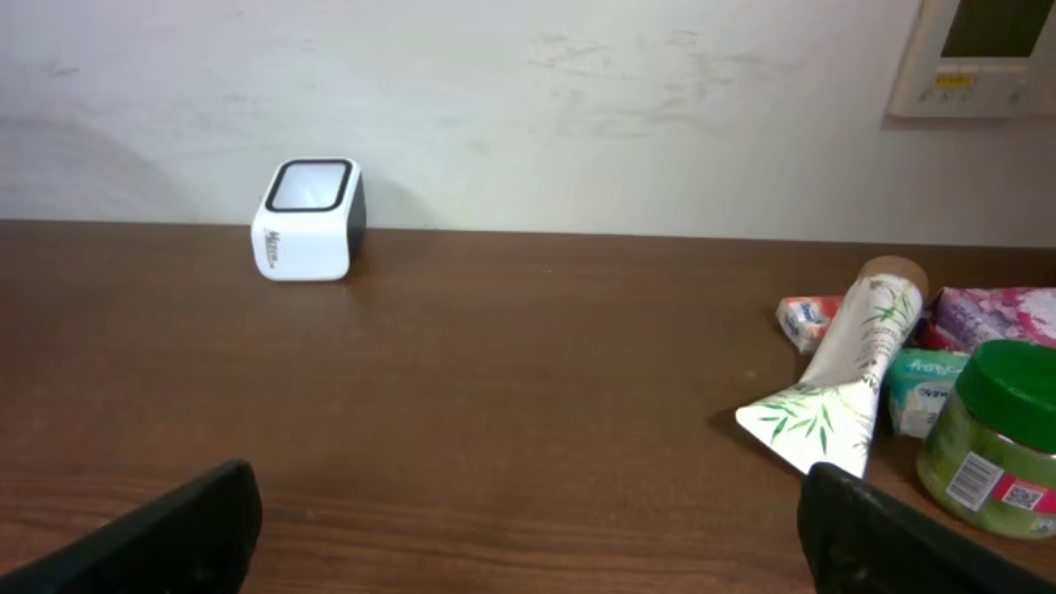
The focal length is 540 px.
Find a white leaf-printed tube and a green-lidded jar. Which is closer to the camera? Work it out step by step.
White leaf-printed tube: pixel (812, 421), depth ≈ 31.5 cm
Green-lidded jar: pixel (987, 454), depth ≈ 26.5 cm
Comparison: 26.5 < 31.5
Answer: green-lidded jar
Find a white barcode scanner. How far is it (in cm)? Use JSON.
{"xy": [309, 221], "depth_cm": 50.5}
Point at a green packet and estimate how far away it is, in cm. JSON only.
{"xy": [926, 370], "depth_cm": 35.6}
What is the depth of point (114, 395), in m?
0.377
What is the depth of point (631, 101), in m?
0.564
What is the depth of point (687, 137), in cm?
57.8
